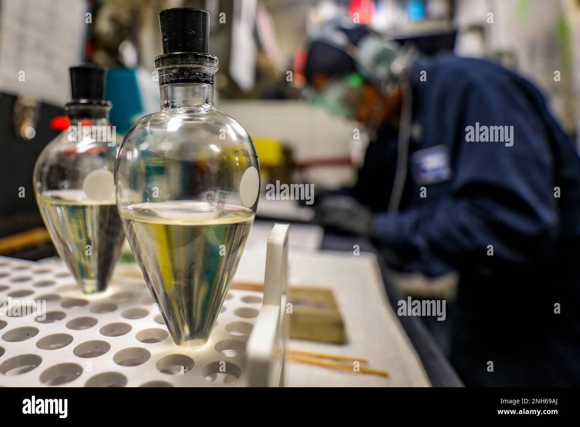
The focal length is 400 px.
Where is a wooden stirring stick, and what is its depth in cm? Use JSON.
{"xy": [335, 365], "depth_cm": 32.2}
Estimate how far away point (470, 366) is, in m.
0.786
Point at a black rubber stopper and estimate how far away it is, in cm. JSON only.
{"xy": [184, 30], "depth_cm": 20.4}
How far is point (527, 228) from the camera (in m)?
0.637
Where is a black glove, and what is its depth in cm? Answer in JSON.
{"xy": [344, 215], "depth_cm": 90.8}
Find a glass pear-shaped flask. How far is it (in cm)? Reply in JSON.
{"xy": [187, 185], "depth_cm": 20.3}
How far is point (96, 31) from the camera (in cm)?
65.5
